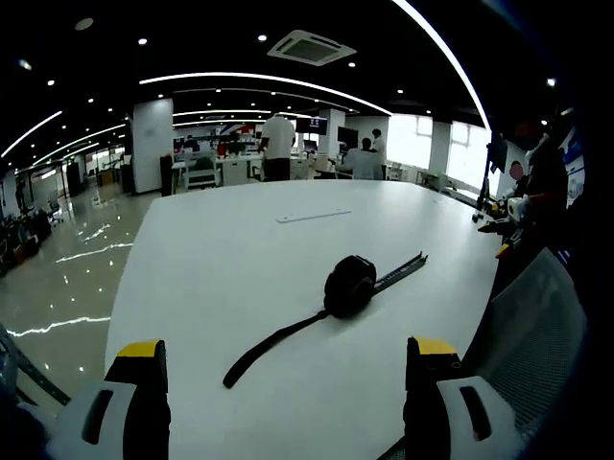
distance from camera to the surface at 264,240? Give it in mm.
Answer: 507
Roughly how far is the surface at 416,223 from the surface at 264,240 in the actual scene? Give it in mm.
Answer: 573
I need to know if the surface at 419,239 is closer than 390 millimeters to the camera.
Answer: nope
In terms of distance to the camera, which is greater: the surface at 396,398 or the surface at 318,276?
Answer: surface at 318,276
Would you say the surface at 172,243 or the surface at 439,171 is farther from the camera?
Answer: surface at 439,171
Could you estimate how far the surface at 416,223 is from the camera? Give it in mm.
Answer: 679
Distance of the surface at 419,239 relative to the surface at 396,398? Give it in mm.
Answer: 515
